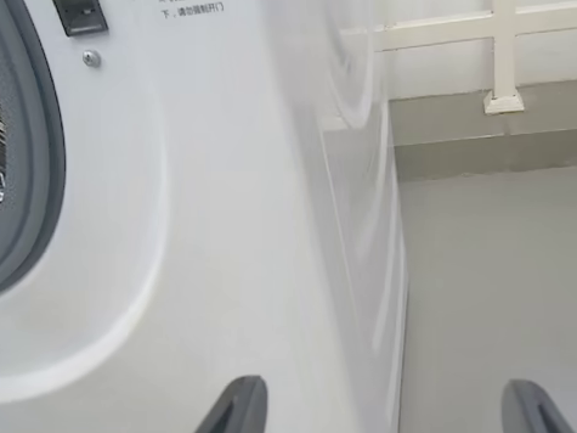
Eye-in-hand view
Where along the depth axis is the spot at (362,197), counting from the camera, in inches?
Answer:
approx. 18 in
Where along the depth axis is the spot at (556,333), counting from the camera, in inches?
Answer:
approx. 27 in
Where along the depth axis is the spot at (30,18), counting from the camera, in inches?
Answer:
approx. 13 in
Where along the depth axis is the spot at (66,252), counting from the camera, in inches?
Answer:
approx. 15 in
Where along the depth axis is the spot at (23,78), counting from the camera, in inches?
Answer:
approx. 13 in
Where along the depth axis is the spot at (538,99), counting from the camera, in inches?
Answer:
approx. 44 in
